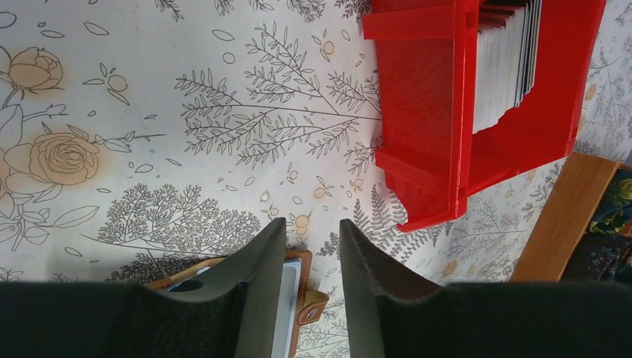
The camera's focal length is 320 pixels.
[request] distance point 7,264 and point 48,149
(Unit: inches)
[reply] As the crow flies, point 7,264 to point 48,149 is 2.4in.
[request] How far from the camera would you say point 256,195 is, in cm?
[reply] Looking through the camera, point 256,195 is about 20.8cm away.
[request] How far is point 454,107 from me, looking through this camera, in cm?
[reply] Seen from the camera, point 454,107 lies at a depth of 15.8cm.
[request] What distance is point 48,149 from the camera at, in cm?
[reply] From the viewpoint of this photo, point 48,149 is 14.7cm away.
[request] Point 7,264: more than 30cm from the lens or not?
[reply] No.
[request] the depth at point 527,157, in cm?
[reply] From the viewpoint of this photo, point 527,157 is 24.8cm away.
